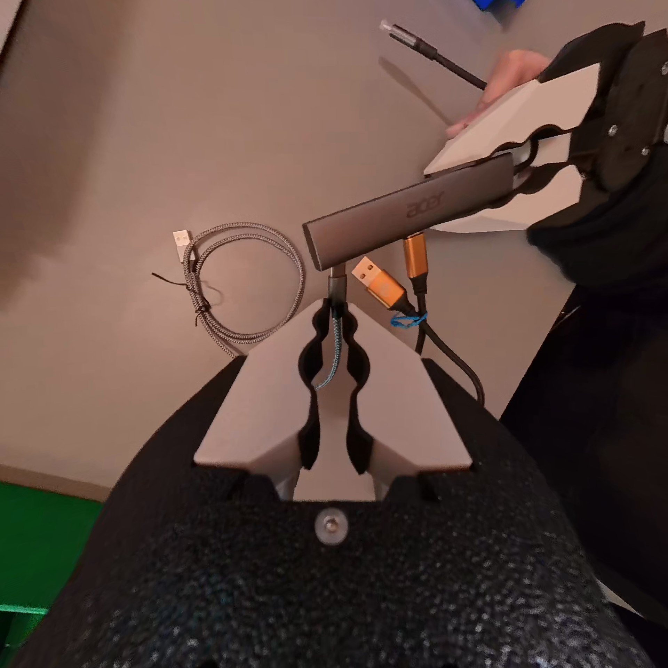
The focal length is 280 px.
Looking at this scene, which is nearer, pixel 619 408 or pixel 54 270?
pixel 54 270

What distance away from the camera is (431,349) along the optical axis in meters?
0.328

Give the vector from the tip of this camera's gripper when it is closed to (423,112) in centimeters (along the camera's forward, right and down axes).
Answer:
(11.4, 8.5, -19.7)

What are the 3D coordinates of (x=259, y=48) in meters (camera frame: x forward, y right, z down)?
(0.227, -0.060, -0.231)

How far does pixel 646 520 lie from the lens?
283 mm

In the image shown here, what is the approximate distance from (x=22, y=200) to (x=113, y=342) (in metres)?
0.123

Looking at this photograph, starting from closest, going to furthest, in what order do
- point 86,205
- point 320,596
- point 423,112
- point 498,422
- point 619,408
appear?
point 320,596, point 498,422, point 86,205, point 423,112, point 619,408

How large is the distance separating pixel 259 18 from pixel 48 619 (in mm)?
345

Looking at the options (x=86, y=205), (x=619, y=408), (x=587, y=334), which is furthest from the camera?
(x=587, y=334)

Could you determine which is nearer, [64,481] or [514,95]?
[514,95]

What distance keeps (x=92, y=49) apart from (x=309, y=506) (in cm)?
33.2

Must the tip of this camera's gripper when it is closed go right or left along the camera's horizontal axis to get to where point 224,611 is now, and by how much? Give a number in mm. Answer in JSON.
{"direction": "left", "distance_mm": 16}

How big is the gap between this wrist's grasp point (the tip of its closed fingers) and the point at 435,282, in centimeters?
19.8

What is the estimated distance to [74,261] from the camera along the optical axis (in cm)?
23.1

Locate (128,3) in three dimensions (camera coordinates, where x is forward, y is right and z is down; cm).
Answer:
(20.3, -14.9, -24.0)

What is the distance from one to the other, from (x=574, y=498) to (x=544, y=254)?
29.7 cm

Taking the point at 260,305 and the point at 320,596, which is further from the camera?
the point at 260,305

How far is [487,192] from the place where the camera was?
0.488 feet

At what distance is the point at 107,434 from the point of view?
0.268 metres

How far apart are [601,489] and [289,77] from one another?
52.6 cm

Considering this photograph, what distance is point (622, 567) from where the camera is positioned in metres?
0.305

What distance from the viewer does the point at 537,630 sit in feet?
0.129

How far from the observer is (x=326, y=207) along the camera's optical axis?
0.874 feet

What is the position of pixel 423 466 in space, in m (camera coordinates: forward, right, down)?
(0.064, 0.020, 0.030)

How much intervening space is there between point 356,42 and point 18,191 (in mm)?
297

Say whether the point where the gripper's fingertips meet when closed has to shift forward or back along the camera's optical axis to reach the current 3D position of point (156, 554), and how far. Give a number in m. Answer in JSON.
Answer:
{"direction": "back", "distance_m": 0.106}

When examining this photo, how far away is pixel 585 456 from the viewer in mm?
335
